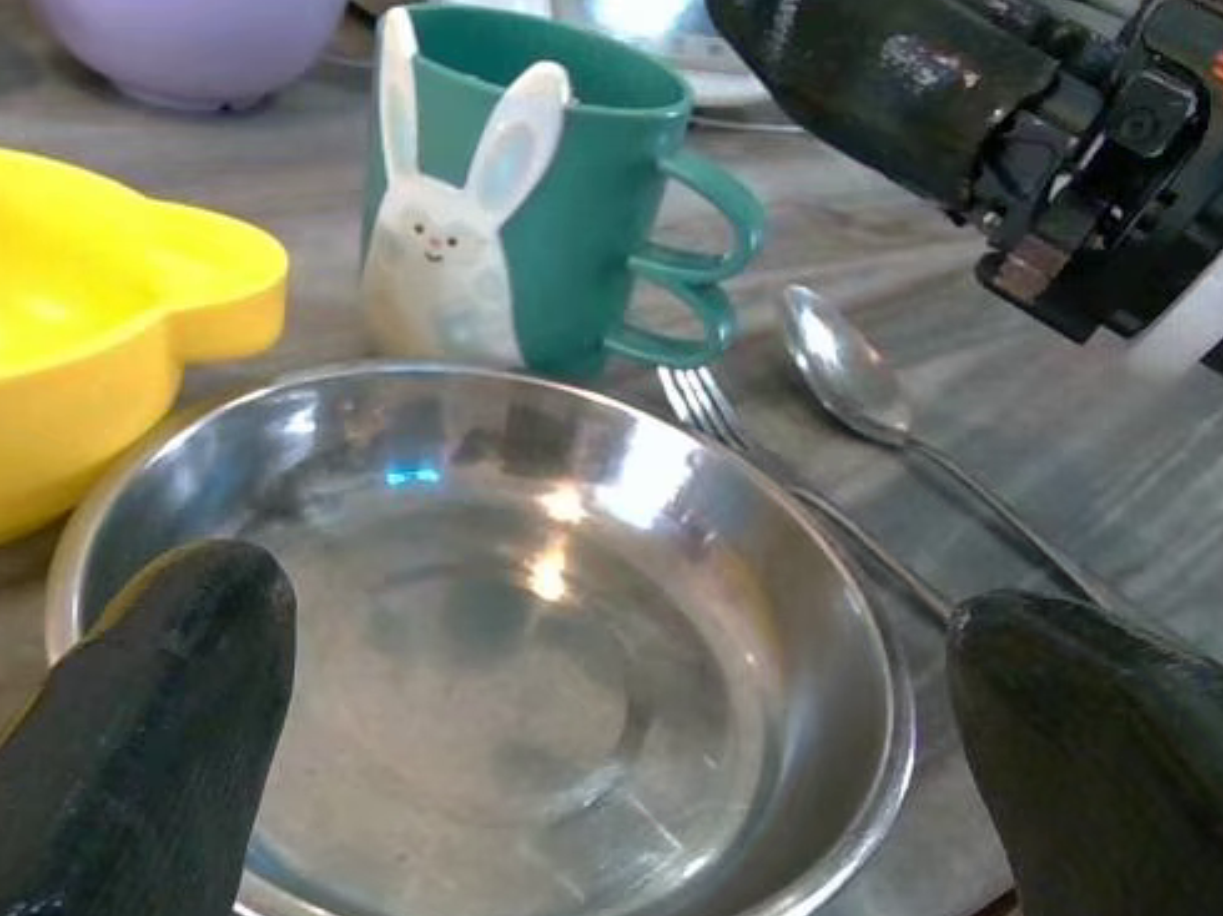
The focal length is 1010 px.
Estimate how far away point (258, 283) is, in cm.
21.0
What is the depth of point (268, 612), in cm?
9.1
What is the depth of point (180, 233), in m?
0.224
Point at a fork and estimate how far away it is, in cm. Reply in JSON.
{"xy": [697, 398], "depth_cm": 31.5}
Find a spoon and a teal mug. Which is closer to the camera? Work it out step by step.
Spoon: pixel (847, 373), depth: about 32.8 cm
Teal mug: pixel (530, 151), depth: about 22.8 cm
Compare the depths: 22.8 < 32.8
Answer: teal mug
